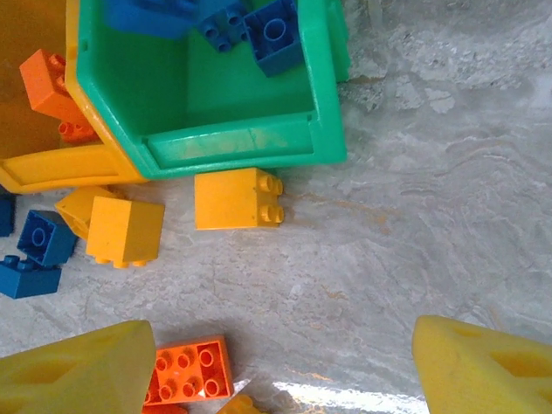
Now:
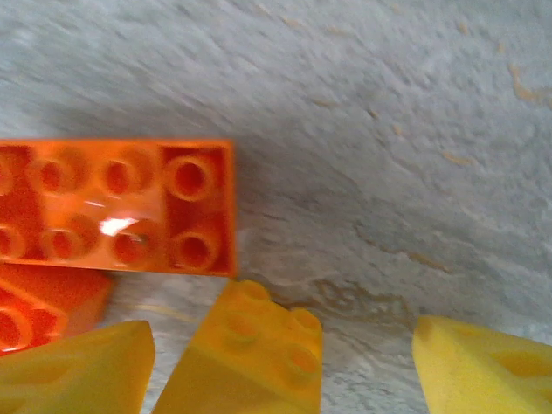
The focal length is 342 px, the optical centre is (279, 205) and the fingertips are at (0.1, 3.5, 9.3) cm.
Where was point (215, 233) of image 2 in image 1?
[219, 378]
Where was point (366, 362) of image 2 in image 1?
out of view
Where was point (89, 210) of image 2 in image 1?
[175, 376]
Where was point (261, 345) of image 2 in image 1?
out of view
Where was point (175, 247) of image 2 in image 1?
[205, 387]
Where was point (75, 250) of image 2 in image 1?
[170, 394]
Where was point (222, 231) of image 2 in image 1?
[222, 377]
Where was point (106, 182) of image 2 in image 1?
[179, 363]
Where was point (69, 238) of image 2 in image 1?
[168, 389]
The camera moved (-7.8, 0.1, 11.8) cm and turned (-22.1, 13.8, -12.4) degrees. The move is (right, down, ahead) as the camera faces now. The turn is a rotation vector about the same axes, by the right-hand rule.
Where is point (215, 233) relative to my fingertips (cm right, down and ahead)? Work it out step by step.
In image 1: (219, 378)
Lens distortion: small
Corrected for the turn = (219, 378) rotated by (22.1, -13.8, 12.4) degrees = (117, 216)
Parallax in x = 117 - 215 = -98 px
Pixels from centre = 117 - 279 = -162 px
Depth = (focal length · move right - pixels from centre · move ahead) / parallax = (342 · (-7.8) - (-162) · 11.8) / (-98) = (-2667.6 - (-1911.6)) / (-98) = -756 / (-98) = 7.7 cm
Right of the camera = (x - centre x) · depth / focal length = (215 - 279) · 7.7 / 342 = -1.4 cm
Down from the camera = (y - centre y) · depth / focal length = (233 - 205) · 7.7 / 342 = 0.6 cm
From the fingertips = (right, down, depth) - fingertips = (-1.4, 0.6, 7.7) - (0.1, 3.5, 9.3) = (-1.5, -2.9, -1.6) cm
Is that point where the fingertips would close? no
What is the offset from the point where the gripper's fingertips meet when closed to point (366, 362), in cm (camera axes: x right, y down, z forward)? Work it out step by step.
In image 1: out of view, so can't triangulate
Depth by eye ≈ 10.1 cm
Right of the camera = (x - centre x) · depth / focal length = (366 - 279) · 10.1 / 342 = 2.6 cm
Down from the camera = (y - centre y) · depth / focal length = (362 - 205) · 10.1 / 342 = 4.6 cm
From the fingertips = (right, down, depth) - fingertips = (2.6, 4.6, 10.1) - (0.1, 3.5, 9.3) = (2.5, 1.1, 0.8) cm
Is that point where the fingertips would close? maybe
